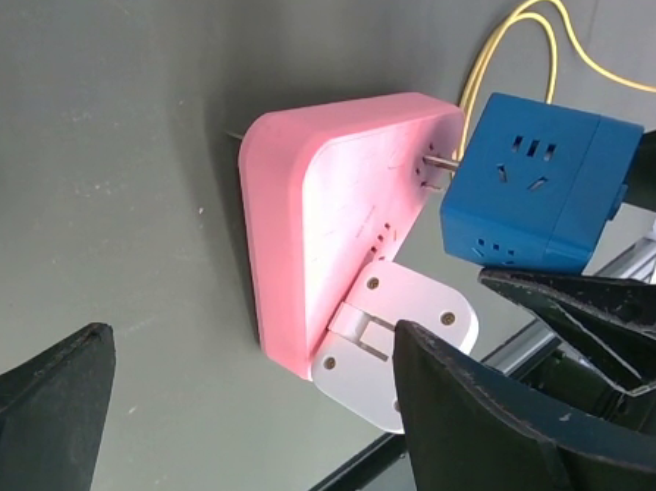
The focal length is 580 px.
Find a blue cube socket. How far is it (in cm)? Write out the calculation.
Position in the image: (531, 197)
Opposite edges: (513, 265), (560, 108)
Span in pixels = √((560 - 513)² + (265 - 108)²) = 164 px
Actual span ≈ 6.6 cm
Distance from the camera = focal length × actual span / span in pixels = 580 × 6.6 / 164 = 23.3 cm
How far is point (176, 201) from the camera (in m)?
0.23
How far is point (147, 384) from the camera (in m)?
0.25
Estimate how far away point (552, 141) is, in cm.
22.3
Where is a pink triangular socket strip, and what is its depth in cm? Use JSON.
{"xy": [333, 173], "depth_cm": 20.9}
